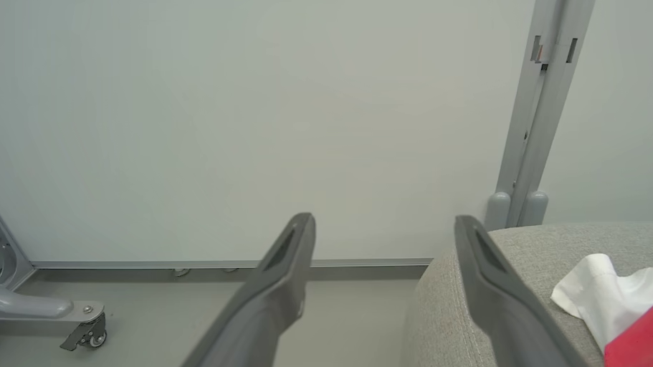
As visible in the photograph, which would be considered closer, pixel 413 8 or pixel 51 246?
pixel 413 8

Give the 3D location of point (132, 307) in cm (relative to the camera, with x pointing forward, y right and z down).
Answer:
(74.6, -38.9, 25.3)

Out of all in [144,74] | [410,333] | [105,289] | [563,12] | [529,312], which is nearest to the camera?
[529,312]

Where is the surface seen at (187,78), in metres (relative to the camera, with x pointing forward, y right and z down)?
(0.553, -0.204, -0.155)

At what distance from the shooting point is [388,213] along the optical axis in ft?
2.094

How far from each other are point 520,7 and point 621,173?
1.150 ft

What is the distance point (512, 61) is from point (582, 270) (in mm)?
367

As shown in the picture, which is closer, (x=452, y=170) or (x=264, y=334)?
(x=264, y=334)

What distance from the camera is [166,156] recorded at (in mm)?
621

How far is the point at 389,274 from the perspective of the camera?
0.757 meters

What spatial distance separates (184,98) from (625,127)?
0.702 metres

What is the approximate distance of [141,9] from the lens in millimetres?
511

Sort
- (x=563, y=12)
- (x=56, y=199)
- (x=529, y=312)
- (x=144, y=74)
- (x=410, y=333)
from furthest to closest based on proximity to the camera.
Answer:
(x=56, y=199) → (x=144, y=74) → (x=563, y=12) → (x=410, y=333) → (x=529, y=312)

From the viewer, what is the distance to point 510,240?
333 mm

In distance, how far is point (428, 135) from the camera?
1.834 ft

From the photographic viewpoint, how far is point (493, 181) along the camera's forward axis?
1.927 feet

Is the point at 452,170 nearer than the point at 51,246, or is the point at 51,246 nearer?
the point at 452,170

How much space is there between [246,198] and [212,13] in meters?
0.297

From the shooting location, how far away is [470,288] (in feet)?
0.274

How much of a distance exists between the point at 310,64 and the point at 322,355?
1.574ft

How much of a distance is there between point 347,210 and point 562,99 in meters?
0.398

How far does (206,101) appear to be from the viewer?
56.7 centimetres

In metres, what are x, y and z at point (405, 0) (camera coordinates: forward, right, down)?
(0.470, 0.107, -0.247)
